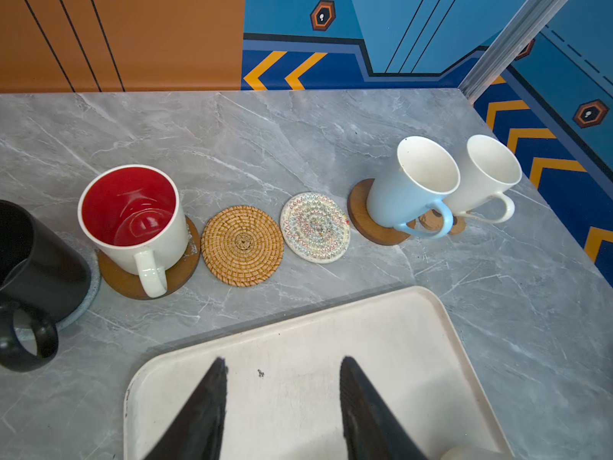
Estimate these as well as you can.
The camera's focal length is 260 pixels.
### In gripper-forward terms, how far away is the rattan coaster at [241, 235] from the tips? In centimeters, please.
24.0 cm.

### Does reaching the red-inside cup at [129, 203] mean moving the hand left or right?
Left.

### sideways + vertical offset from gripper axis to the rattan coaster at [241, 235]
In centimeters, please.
5.4 cm left and 7.7 cm down.

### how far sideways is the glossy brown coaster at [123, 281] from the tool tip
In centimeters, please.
17.4 cm left.

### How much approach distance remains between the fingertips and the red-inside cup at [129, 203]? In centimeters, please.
20.1 cm.

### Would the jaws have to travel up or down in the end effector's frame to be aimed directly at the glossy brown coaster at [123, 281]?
Down.

